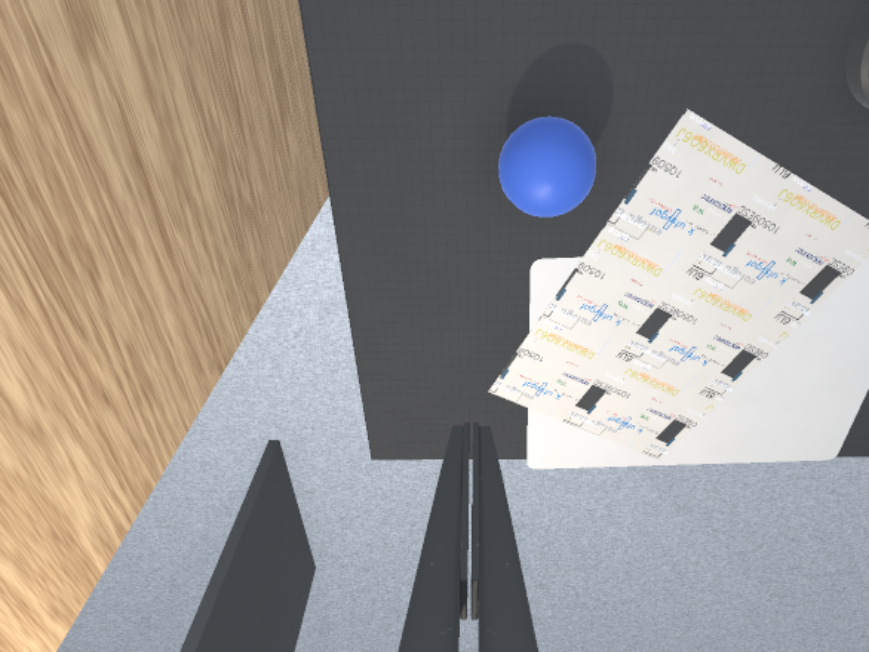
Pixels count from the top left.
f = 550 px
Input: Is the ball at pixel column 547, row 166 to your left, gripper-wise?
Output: no
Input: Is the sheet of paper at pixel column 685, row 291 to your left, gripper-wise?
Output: no
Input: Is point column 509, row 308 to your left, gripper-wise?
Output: no
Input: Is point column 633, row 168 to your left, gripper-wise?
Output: no
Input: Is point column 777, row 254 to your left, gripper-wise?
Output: no
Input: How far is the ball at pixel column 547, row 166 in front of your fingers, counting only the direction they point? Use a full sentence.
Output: The approach-axis offset between the TCP and the ball at pixel column 547, row 166 is 25.2 cm.
